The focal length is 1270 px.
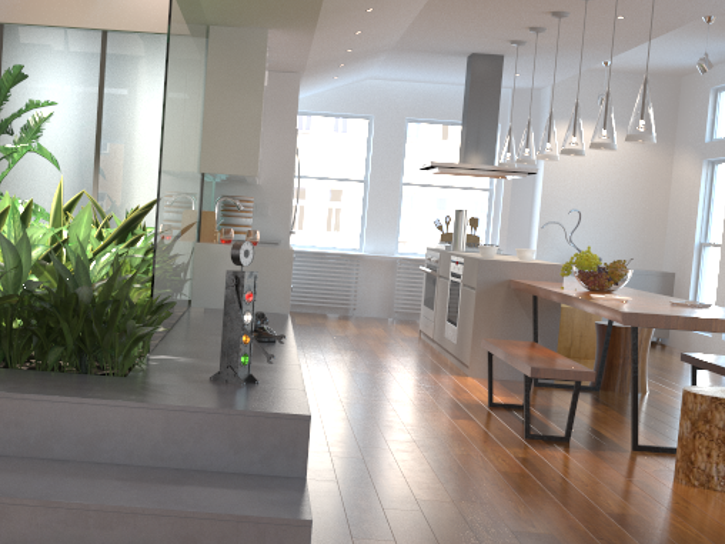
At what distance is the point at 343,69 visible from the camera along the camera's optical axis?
1169cm

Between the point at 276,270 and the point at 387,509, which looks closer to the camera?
the point at 387,509

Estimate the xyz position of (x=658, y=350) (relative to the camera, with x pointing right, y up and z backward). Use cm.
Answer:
(280, -75, -1238)

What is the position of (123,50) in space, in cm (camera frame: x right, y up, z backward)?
(-173, 160, -911)

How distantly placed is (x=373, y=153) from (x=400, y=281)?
1.41 metres

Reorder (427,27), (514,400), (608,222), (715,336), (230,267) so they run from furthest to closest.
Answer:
(608,222) > (715,336) > (427,27) > (230,267) > (514,400)

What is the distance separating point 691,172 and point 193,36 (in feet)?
23.1

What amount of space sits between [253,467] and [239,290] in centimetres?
86

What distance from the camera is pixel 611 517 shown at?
483cm

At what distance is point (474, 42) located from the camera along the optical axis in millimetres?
10426

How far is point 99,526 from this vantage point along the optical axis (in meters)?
3.68

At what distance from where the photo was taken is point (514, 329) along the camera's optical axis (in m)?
8.96

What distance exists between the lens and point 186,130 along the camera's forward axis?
7.06 m

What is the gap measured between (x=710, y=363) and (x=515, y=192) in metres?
6.59

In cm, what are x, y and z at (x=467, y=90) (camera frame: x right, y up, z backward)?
(90, 157, -1120)

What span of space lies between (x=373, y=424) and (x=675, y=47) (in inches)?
242

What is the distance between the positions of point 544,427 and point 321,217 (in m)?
7.16

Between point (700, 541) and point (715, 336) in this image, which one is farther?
point (715, 336)

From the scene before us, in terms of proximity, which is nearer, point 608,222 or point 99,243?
point 99,243

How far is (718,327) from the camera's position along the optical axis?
6066 millimetres

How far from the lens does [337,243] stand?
1382cm

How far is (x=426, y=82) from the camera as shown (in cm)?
1355

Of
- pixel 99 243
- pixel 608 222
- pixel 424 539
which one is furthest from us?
pixel 608 222
